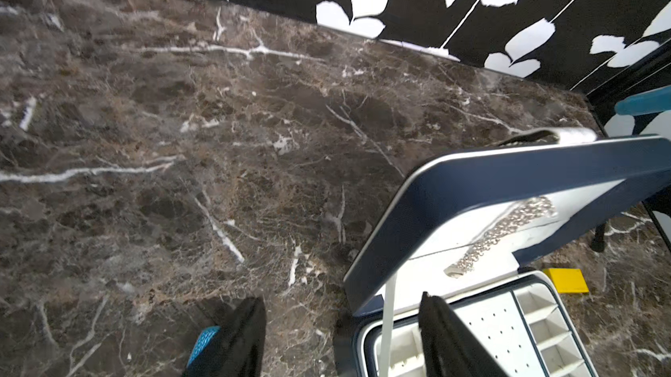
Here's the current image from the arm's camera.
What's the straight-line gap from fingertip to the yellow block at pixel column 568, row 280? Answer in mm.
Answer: About 439 millimeters.
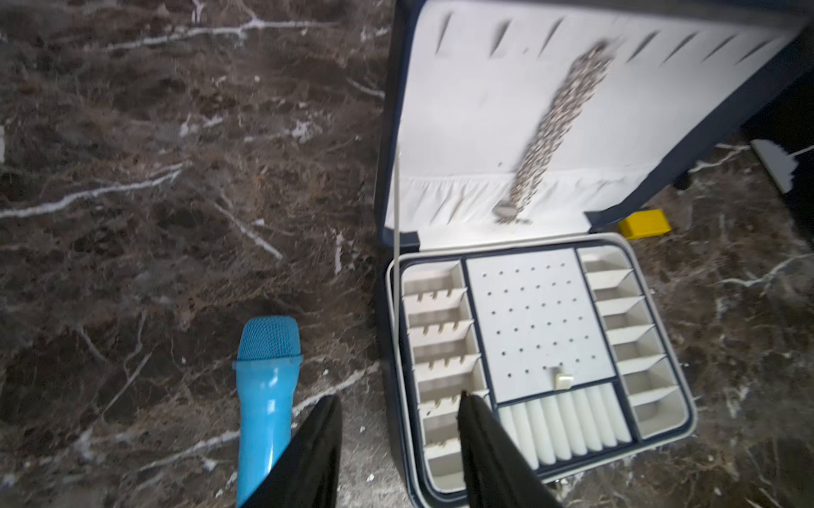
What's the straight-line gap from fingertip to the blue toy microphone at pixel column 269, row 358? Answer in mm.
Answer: About 146 millimeters.
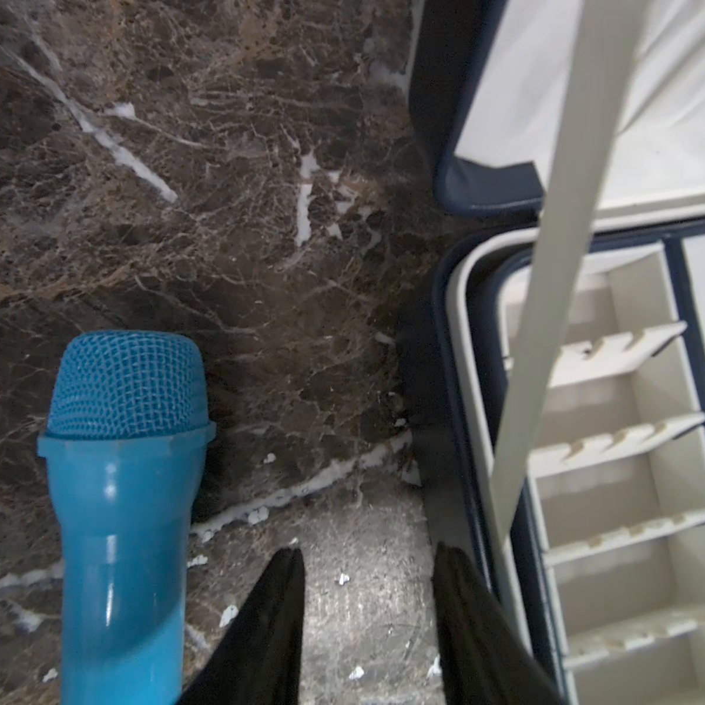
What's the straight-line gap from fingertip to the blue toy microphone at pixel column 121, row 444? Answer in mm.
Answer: About 75 millimeters.
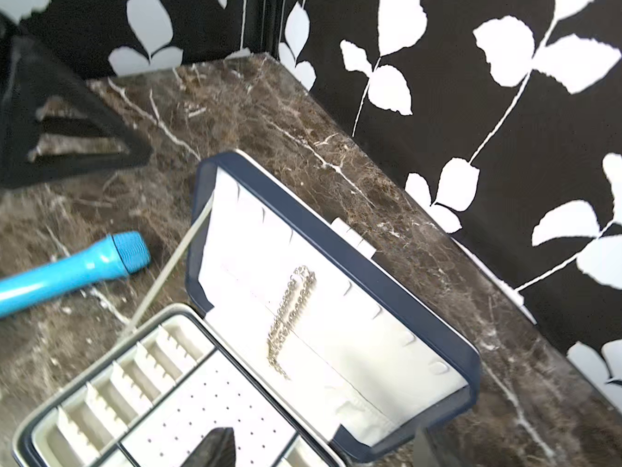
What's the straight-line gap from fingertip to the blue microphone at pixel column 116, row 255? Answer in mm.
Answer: About 354 millimeters.
